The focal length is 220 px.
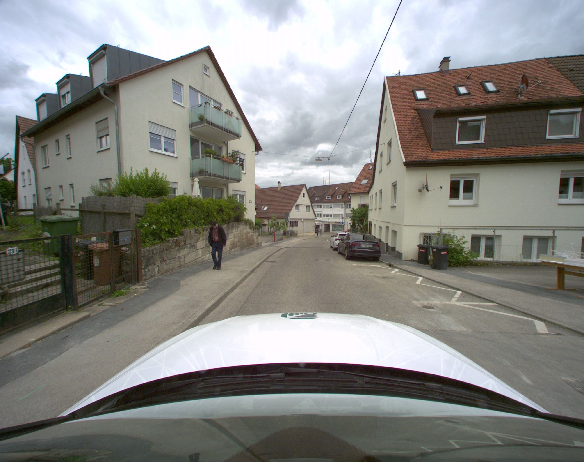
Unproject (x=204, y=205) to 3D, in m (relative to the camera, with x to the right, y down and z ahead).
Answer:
(-3.79, -1.00, 9.08)

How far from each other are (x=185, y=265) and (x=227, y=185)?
8689 millimetres

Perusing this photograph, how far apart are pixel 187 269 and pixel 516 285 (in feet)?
32.1

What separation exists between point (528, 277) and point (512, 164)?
598 cm

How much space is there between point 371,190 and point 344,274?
1663 cm

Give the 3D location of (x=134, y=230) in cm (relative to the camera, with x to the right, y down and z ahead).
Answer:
(-426, 3, 578)

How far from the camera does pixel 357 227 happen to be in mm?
34809

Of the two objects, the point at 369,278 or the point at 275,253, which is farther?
the point at 275,253

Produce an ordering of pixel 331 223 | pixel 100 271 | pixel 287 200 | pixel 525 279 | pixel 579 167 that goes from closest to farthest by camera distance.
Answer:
1. pixel 100 271
2. pixel 525 279
3. pixel 579 167
4. pixel 287 200
5. pixel 331 223

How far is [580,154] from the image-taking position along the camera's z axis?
354 inches

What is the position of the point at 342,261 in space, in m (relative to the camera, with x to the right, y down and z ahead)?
(2.28, 1.54, 10.79)

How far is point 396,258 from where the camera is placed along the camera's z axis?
470 inches

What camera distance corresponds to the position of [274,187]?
47399 millimetres

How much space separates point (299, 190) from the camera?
138ft

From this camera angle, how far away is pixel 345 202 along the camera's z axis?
62.6 m

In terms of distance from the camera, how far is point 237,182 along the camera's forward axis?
14.1 metres

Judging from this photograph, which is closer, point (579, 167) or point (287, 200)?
point (579, 167)

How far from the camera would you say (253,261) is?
10180 millimetres

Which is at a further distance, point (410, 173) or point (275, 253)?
point (275, 253)

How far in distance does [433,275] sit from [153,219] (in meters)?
8.89

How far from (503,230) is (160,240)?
1416 cm

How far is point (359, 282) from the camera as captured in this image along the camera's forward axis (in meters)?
6.44

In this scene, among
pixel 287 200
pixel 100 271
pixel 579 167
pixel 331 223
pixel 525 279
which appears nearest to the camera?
pixel 100 271
